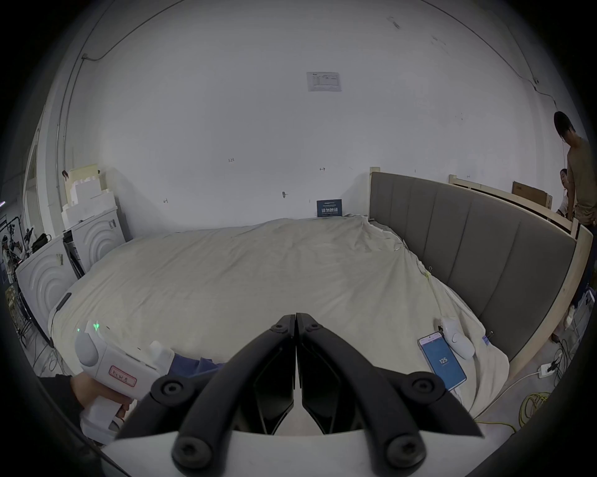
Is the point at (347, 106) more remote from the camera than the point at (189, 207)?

No.

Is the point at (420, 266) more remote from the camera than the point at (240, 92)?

No.

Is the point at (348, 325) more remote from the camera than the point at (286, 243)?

No.

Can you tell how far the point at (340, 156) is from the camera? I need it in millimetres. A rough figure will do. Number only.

1086

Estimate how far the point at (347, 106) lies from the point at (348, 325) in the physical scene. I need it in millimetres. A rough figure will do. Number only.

1257

